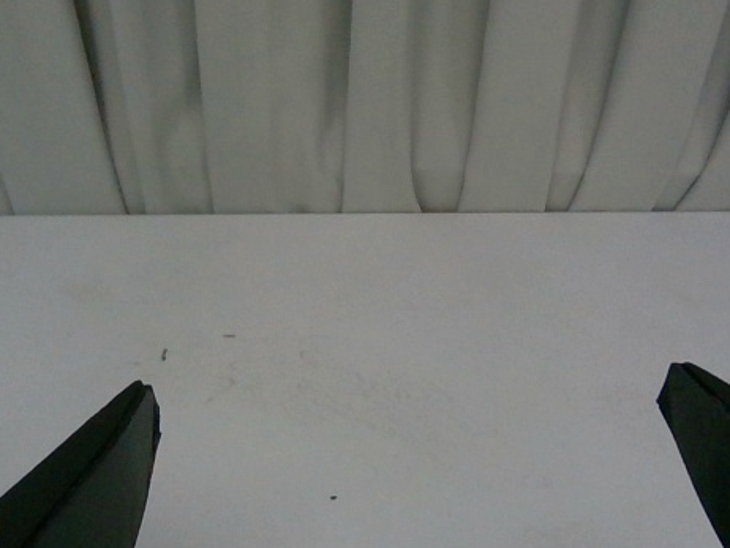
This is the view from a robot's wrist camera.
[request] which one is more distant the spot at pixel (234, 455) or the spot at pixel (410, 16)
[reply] spot at pixel (410, 16)
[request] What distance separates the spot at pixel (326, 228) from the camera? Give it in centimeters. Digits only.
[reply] 68
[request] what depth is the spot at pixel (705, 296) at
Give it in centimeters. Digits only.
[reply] 59
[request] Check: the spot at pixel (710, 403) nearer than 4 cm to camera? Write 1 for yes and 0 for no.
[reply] 0
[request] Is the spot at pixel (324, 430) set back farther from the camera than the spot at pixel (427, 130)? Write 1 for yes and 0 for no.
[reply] 0
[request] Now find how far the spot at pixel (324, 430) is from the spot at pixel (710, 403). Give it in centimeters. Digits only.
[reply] 36
